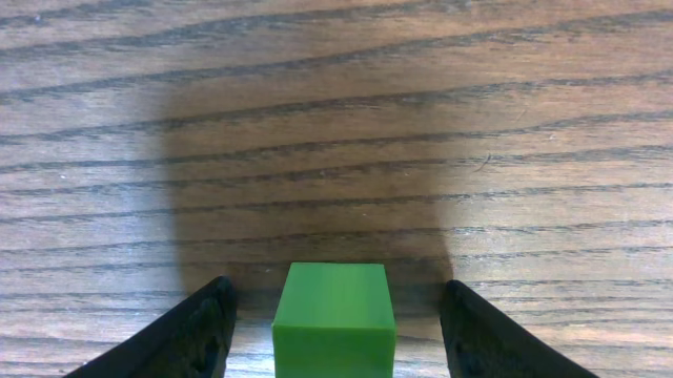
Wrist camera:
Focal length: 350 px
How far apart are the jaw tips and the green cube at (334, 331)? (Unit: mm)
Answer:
29 mm
